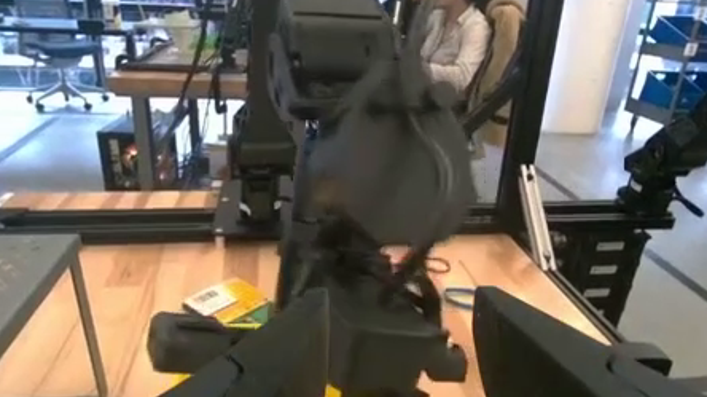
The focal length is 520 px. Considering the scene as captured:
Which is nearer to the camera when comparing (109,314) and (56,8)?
(109,314)

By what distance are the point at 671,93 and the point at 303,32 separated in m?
4.410

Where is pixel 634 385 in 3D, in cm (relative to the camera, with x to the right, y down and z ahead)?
(3.6, 2.4, 6.4)

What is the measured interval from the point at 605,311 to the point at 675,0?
13.956 ft

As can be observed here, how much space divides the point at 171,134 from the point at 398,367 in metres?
2.512

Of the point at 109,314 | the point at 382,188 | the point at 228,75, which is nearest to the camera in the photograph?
the point at 382,188

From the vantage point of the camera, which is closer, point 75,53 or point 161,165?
point 161,165

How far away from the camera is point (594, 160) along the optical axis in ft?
12.038

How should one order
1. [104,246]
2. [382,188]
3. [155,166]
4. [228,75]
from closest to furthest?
1. [382,188]
2. [104,246]
3. [228,75]
4. [155,166]

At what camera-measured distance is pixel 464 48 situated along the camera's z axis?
6.820ft

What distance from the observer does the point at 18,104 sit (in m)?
4.100

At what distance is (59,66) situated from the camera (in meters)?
3.916

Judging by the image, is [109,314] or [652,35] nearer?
[109,314]

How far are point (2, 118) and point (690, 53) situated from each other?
5265 mm

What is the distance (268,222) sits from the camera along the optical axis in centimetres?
71.3

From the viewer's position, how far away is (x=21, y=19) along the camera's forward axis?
3.715 metres

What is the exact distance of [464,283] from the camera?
2.065 feet

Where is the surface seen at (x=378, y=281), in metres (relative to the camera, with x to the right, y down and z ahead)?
(0.013, 0.043, 0.263)

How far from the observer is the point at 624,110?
14.262 ft

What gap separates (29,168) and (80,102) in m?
1.205

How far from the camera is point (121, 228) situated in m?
0.694

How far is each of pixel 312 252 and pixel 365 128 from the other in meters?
0.083

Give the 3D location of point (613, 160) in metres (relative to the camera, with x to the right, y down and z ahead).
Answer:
(1.875, -0.273, 3.687)
